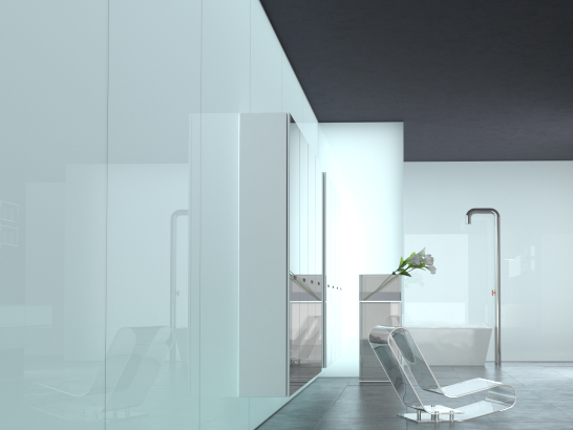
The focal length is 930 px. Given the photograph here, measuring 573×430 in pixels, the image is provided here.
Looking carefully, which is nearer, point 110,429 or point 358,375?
point 110,429

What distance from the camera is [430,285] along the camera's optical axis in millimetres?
17255

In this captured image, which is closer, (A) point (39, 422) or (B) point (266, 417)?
(A) point (39, 422)

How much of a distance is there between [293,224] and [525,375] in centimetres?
737

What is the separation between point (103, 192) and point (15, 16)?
3.40 feet

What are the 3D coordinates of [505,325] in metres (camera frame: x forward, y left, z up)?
(17.01, -4.08, -2.06)

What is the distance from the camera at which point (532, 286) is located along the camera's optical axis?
17.0 metres

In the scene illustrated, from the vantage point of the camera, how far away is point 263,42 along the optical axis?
343 inches

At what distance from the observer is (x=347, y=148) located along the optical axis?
13826 millimetres

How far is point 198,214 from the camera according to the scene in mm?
5944

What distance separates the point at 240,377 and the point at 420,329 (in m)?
9.26

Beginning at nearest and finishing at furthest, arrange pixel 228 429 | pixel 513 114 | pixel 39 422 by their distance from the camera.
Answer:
pixel 39 422 → pixel 228 429 → pixel 513 114

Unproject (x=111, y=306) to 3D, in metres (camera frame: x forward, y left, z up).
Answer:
(4.19, 0.77, -0.41)

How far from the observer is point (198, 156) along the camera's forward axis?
5968 millimetres

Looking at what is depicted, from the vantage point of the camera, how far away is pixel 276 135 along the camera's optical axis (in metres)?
7.35

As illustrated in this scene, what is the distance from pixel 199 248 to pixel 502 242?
39.7ft

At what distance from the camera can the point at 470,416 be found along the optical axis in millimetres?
8388

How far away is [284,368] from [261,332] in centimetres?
33

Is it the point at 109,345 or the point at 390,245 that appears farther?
the point at 390,245

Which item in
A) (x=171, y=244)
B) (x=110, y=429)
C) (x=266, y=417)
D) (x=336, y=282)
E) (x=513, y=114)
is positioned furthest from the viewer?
(x=513, y=114)

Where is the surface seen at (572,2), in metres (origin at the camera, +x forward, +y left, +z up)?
(8.30, -2.57, 1.91)

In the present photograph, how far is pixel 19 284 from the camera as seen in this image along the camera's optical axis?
127 inches

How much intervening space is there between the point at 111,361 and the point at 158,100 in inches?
60.2
